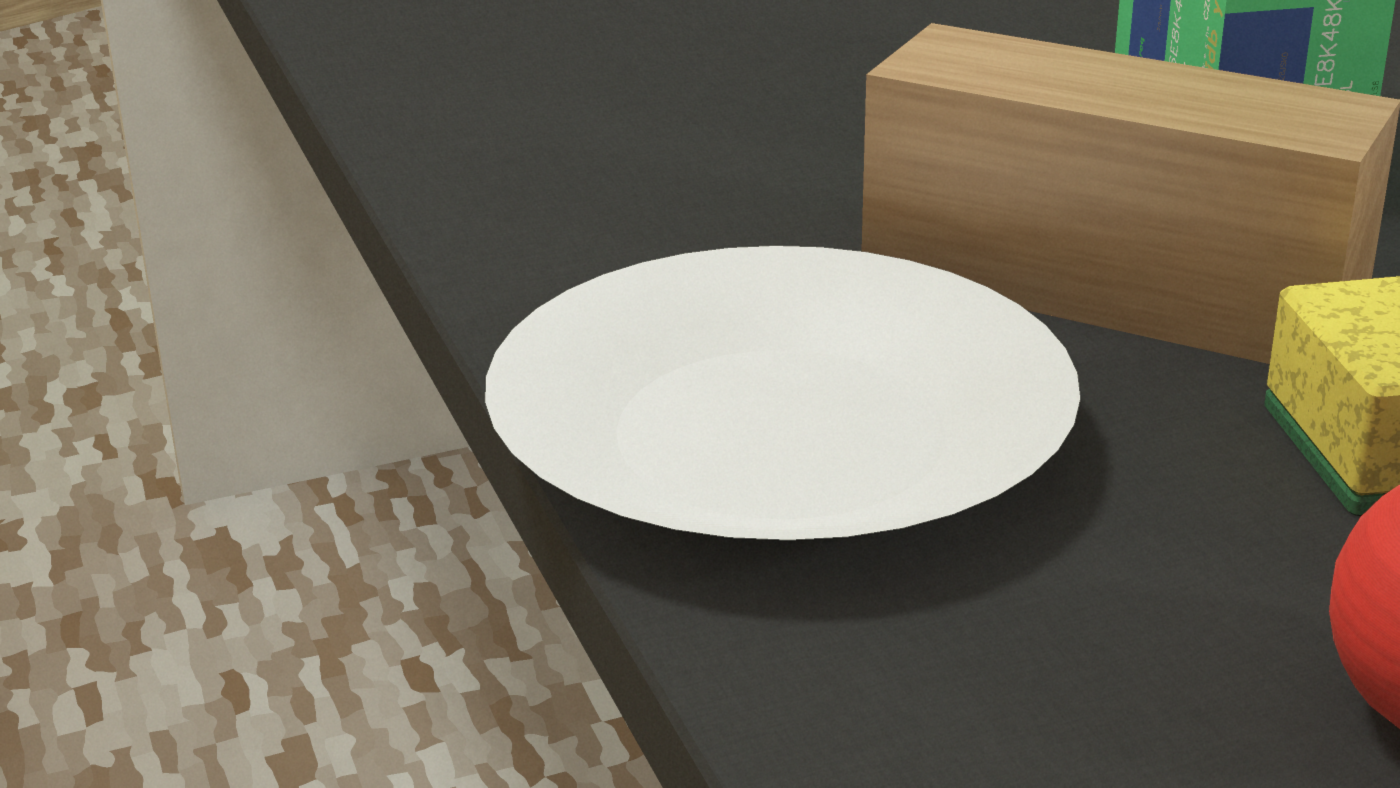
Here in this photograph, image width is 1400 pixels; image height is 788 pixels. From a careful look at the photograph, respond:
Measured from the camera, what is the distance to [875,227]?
2.260ft

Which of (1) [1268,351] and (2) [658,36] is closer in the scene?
(1) [1268,351]

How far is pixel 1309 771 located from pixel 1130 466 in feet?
0.44

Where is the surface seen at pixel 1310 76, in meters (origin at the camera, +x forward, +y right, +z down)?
(0.707, 0.208, -0.108)

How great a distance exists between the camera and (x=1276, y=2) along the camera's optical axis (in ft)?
2.27

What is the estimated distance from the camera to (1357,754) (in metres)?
0.48

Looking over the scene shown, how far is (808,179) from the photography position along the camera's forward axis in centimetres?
76.8

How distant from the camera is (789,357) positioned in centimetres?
64.1

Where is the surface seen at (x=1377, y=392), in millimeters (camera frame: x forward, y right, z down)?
(548, 179, 0)

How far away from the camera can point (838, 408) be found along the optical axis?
0.61m

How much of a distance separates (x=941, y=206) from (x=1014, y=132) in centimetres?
3.8

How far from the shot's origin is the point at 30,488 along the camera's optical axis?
6.124 feet

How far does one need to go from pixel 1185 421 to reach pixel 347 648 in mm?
1140

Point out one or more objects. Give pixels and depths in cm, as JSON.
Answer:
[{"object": "plate", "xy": [782, 392], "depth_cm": 62.3}]

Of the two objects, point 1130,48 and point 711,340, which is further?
point 1130,48

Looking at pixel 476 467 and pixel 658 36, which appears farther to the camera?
pixel 476 467

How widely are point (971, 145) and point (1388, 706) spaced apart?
25.2 centimetres

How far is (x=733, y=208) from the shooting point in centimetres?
74.7
